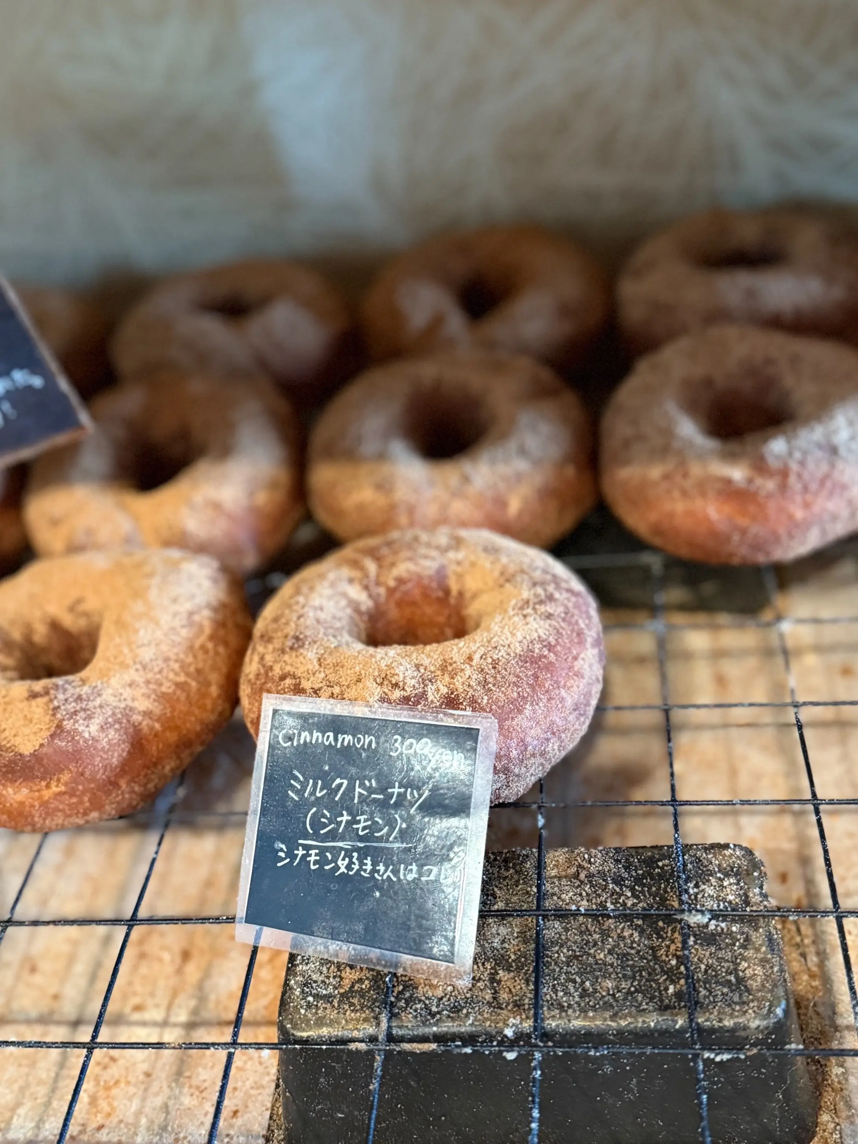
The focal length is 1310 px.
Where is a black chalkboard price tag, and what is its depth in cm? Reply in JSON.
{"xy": [368, 833], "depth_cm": 30.5}
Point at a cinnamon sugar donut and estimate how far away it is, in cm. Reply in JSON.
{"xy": [440, 639], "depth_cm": 38.1}
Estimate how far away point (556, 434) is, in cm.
43.3
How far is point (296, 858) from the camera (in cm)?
30.7
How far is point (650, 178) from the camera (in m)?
0.497
